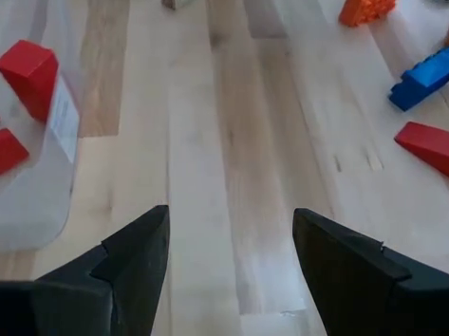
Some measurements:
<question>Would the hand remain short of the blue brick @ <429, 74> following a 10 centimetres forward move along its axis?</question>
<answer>yes</answer>
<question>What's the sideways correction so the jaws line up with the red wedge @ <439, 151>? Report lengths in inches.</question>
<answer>Should be 6.9 inches to the right.</answer>
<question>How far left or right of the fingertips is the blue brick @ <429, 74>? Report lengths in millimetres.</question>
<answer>Estimate: 177 millimetres to the right.</answer>
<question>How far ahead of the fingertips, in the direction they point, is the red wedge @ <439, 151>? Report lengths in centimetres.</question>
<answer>Roughly 13.7 centimetres.</answer>
